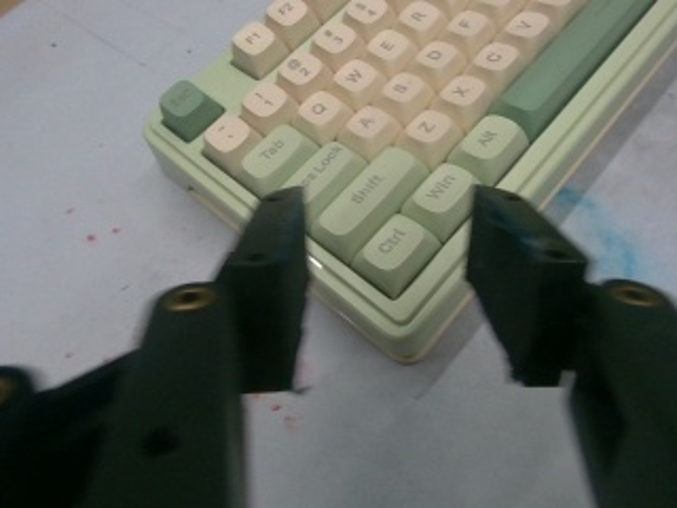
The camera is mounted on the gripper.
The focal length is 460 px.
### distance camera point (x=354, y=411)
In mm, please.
143 mm.

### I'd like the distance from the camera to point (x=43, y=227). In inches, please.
8.6 in.

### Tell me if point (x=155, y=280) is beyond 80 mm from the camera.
Yes.

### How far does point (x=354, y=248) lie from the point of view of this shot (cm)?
14.0 cm.

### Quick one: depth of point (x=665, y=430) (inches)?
2.0 in.

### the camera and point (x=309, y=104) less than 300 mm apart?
Yes.

